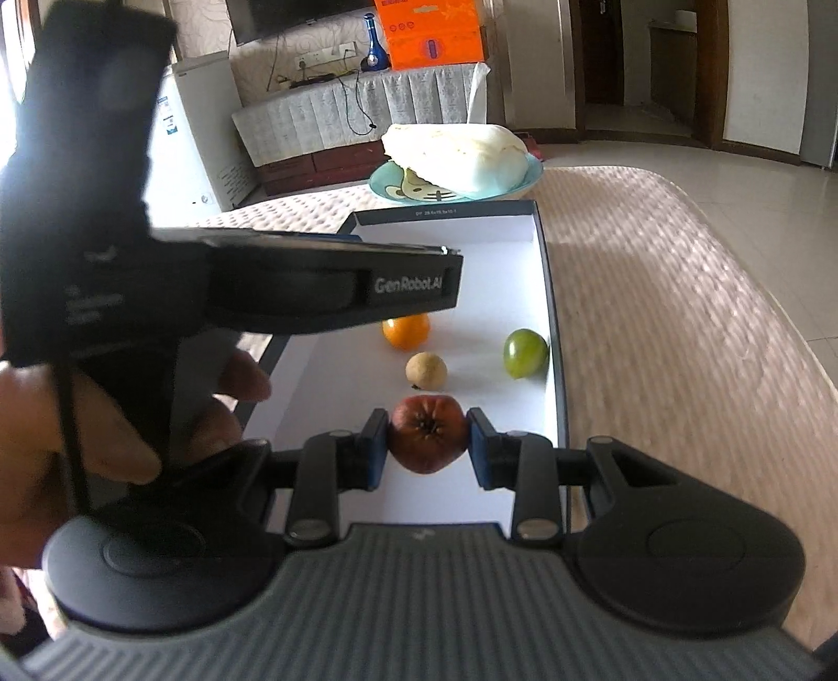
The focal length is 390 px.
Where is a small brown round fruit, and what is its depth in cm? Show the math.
Location: (426, 370)
Edges: (405, 371), (447, 371)
Size in pixels = 447 - 405 = 42 px
Actual size ≈ 2.4 cm
Distance = focal length * actual size / size in pixels = 390 * 2.4 / 42 = 22.3 cm
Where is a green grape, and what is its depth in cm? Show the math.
Location: (525, 348)
Edges: (520, 328), (530, 375)
Size in pixels = sqrt((530 - 520)^2 + (375 - 328)^2) = 48 px
Actual size ≈ 2.8 cm
Distance = focal length * actual size / size in pixels = 390 * 2.8 / 48 = 22.8 cm
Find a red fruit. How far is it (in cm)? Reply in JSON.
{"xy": [429, 426], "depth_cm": 12.4}
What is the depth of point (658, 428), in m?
0.190
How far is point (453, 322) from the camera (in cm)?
28.1
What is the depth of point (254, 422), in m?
0.210
